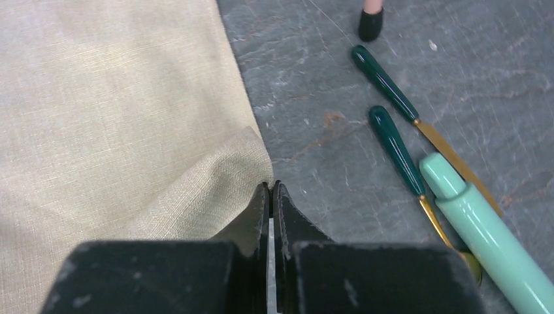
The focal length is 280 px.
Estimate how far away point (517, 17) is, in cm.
28.0
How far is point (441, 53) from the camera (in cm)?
26.2
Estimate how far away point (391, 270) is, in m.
0.032
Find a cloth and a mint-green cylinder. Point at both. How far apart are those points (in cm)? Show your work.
Cloth: pixel (135, 158), depth: about 21.1 cm
Mint-green cylinder: pixel (522, 281), depth: about 21.3 cm
Difference across the image: about 30.7 cm
Depth difference = 21.3 - 21.1 = 0.2 cm
Total distance = sqrt(difference across the image^2 + depth difference^2) = sqrt(30.7^2 + 0.2^2) = 30.7 cm
